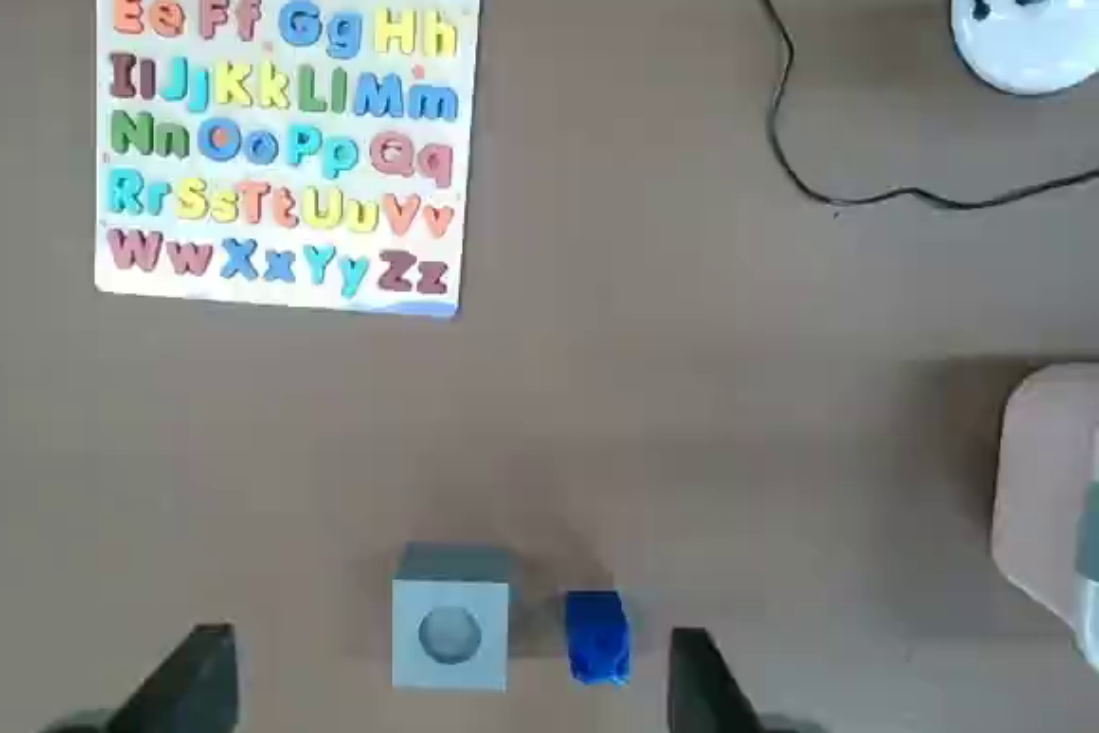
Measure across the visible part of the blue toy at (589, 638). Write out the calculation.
True size ≈ 4.9 cm
Endpoints: (567, 638), (630, 638)
Size in the image = 630 − 567 = 63 px
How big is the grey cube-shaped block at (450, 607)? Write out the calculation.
True size ≈ 11.4 cm
Endpoints: (448, 688), (453, 546)
Size in the image = √((453 − 448)² + (688 − 546)²) = 142 px
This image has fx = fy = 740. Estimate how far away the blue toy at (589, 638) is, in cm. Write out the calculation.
Depth = focal length × true size ÷ size in the image = 740 × 4.9 ÷ 63 = 57.6 cm
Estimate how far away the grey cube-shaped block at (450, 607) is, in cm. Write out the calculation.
Depth = focal length × true size ÷ size in the image = 740 × 11.4 ÷ 142 = 59.4 cm
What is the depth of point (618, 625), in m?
0.59
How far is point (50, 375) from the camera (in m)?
0.62
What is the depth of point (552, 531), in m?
0.64
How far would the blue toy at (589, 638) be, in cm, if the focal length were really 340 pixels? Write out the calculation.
Depth = focal length × true size ÷ size in the image = 340 × 4.9 ÷ 63 = 26.4 cm
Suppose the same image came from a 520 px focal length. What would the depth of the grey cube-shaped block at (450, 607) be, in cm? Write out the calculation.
Depth = focal length × true size ÷ size in the image = 520 × 11.4 ÷ 142 = 41.7 cm
